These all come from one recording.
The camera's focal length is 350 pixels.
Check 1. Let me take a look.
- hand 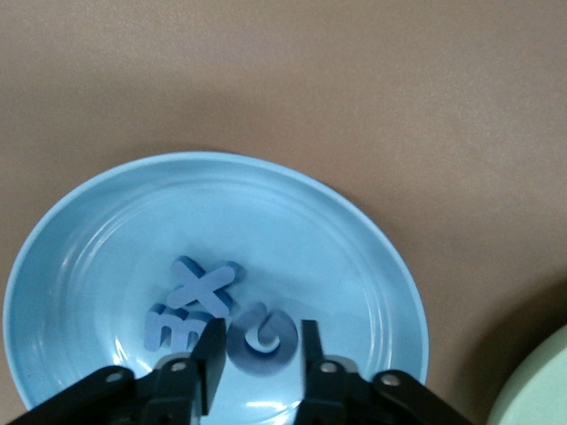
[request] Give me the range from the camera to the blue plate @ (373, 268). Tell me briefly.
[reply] Maybe 16.3 centimeters.
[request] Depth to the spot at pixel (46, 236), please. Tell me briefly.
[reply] Somewhere near 15.1 centimeters.
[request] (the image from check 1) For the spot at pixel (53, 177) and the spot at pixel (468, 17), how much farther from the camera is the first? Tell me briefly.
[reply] Depth difference is 2.3 centimeters.
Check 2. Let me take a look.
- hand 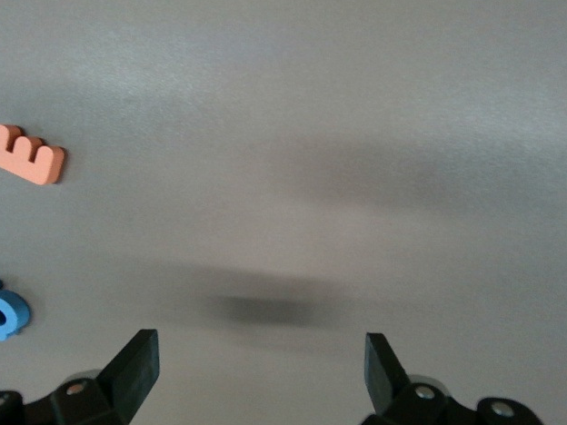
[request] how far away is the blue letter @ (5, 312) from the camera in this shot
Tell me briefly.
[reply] It's 19.0 centimeters away.
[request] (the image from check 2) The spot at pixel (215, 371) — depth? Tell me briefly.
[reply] Close to 19.9 centimeters.
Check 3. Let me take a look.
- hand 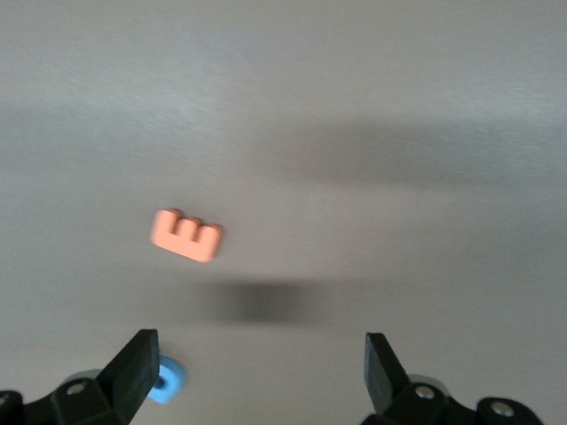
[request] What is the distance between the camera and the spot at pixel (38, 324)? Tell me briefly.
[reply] Maybe 21.0 centimeters.
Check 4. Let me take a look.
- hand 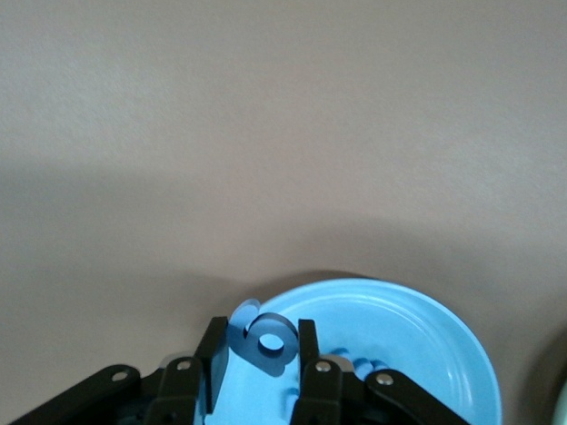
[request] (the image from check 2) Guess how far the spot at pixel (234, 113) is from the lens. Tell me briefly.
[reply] 16.7 centimeters.
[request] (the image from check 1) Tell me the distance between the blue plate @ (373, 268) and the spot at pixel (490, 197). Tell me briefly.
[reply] My estimate is 6.5 centimeters.
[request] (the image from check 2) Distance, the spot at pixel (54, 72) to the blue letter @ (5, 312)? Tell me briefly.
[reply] Estimated: 13.1 centimeters.
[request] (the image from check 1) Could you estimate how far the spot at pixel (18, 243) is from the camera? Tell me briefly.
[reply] The spot at pixel (18, 243) sits about 18.0 centimeters away.
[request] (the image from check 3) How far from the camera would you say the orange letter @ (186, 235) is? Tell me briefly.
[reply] It's roughly 18.4 centimeters from the lens.
